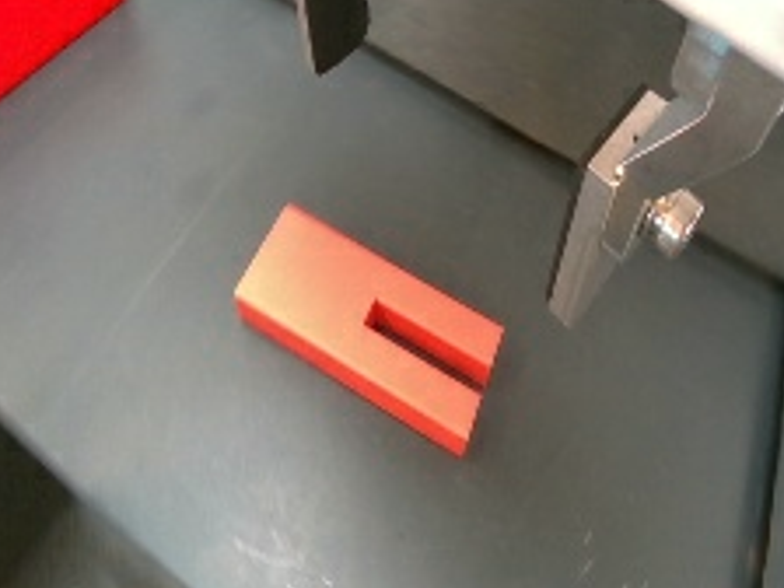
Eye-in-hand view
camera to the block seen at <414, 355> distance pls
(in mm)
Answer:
225 mm
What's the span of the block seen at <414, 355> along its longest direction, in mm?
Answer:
99 mm
